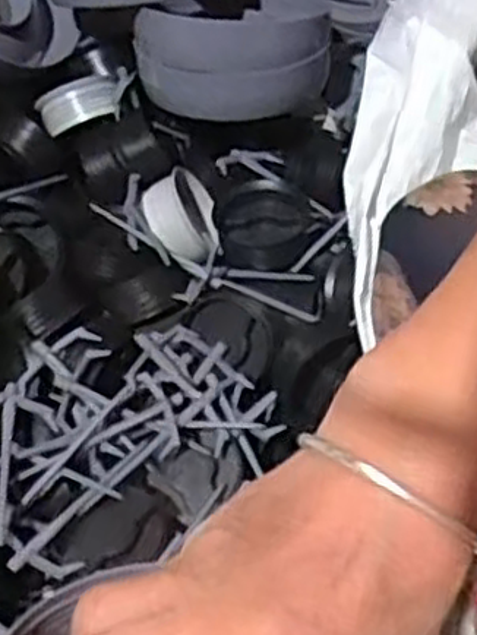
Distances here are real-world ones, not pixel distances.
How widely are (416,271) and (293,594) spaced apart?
0.925ft

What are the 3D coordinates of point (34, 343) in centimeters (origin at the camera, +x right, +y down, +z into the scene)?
(-13.8, 1.6, 65.0)

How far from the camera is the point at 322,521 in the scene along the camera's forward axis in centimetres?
28.4

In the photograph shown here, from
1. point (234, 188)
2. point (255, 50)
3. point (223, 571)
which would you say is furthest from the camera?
point (234, 188)

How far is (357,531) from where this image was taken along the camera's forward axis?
279 millimetres

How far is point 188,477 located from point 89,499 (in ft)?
0.220

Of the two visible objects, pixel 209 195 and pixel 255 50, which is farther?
pixel 209 195

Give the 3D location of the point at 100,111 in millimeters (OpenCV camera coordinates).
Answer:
(-109, -163, 730)

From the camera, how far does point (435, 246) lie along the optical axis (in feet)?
1.691

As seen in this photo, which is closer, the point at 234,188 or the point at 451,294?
the point at 451,294

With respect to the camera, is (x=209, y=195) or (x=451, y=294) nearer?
(x=451, y=294)

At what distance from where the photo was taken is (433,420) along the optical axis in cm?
28.4

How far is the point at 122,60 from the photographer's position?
738mm

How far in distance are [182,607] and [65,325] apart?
1.289 ft

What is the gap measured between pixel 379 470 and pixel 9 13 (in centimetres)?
60.6

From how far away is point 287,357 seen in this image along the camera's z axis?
25.15 inches

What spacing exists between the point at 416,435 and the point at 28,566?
0.357 metres

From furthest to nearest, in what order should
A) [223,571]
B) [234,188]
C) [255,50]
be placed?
1. [234,188]
2. [255,50]
3. [223,571]

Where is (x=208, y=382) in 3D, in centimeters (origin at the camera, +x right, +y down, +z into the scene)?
(-2.0, 4.4, 66.4)

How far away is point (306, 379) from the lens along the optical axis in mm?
661

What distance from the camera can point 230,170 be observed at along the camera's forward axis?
735mm

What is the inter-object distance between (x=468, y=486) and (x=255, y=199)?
46.8cm

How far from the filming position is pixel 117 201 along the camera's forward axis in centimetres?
74.7
